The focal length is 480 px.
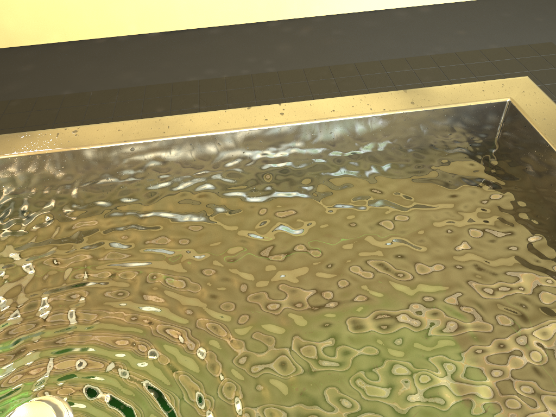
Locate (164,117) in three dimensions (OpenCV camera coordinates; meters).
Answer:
(-0.28, -0.21, 1.18)

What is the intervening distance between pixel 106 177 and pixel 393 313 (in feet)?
2.44

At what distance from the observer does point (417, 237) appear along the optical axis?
1012 millimetres

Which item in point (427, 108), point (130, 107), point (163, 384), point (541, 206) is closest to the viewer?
point (163, 384)

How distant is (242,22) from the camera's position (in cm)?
338

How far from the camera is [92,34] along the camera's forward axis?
3.31m

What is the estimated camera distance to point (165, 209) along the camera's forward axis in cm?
112

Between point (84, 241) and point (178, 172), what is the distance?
0.91 ft

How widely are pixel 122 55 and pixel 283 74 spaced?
109 centimetres

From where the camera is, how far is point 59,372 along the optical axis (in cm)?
83

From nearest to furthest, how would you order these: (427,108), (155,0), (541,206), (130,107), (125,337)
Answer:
(125,337), (541,206), (427,108), (130,107), (155,0)

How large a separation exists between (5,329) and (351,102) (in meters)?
0.89

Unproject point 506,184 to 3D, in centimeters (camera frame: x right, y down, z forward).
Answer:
(53, -4, 111)

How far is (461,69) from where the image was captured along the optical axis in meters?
2.77

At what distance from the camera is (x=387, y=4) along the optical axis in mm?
3422

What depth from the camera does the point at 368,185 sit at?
1.13 metres

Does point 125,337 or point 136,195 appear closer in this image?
point 125,337

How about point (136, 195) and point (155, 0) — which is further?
point (155, 0)

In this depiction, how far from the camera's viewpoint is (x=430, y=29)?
3.17m

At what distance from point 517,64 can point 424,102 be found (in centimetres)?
197

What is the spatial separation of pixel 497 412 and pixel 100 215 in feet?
2.88

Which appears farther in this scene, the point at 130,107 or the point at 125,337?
the point at 130,107

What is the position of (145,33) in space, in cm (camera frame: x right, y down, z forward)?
(-92, -116, 335)
